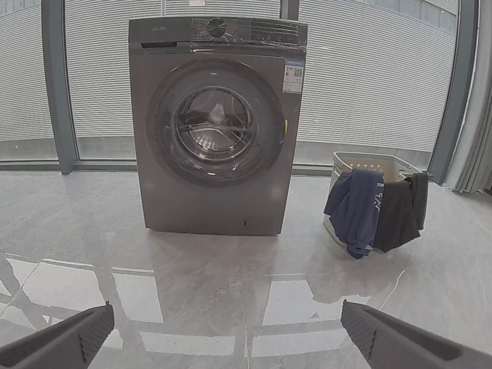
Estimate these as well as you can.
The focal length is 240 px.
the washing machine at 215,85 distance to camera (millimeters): 765
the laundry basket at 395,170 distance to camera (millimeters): 1028
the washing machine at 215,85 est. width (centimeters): 58
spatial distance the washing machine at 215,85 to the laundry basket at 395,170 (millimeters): 939
